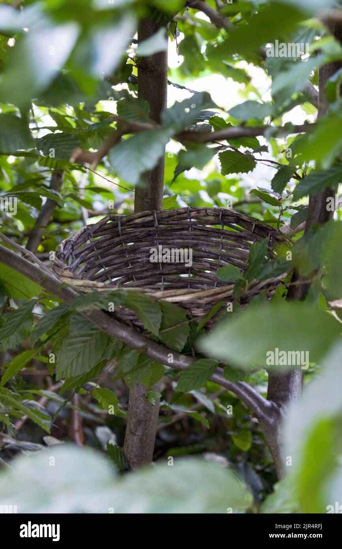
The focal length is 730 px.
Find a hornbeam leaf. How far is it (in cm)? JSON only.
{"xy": [138, 153], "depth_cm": 74.9}
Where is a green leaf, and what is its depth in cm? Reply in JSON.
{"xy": [80, 348], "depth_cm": 104.0}
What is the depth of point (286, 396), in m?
1.101
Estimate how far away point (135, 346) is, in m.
1.021
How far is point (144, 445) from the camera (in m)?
1.297
